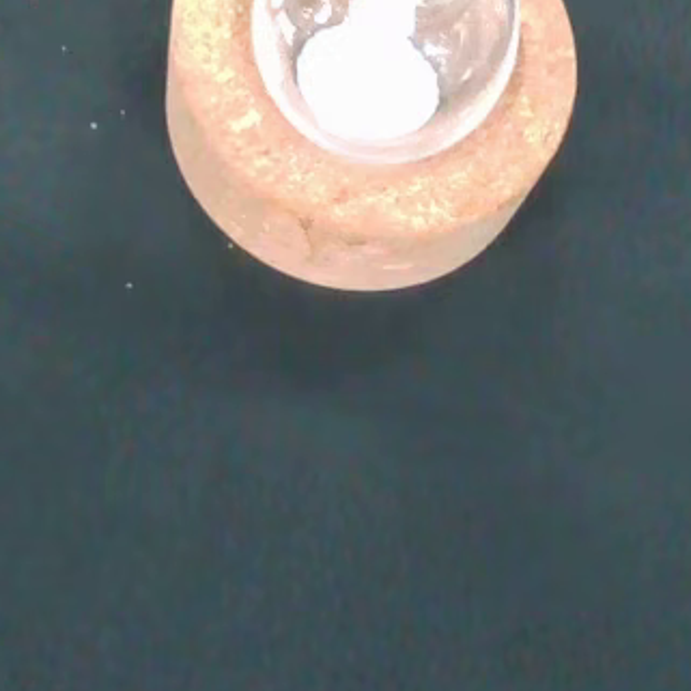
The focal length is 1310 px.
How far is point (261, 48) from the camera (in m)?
0.24
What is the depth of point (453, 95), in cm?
24.7
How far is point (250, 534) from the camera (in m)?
0.25
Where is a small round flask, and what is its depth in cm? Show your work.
Pixel: (384, 20)
Opposite edges: (255, 43), (517, 43)
Size in pixels = 517 − 255 = 262 px
Actual size ≈ 4.9 cm
Distance = focal length × actual size ÷ size in pixels = 1310 × 4.9 ÷ 262 = 24.5 cm
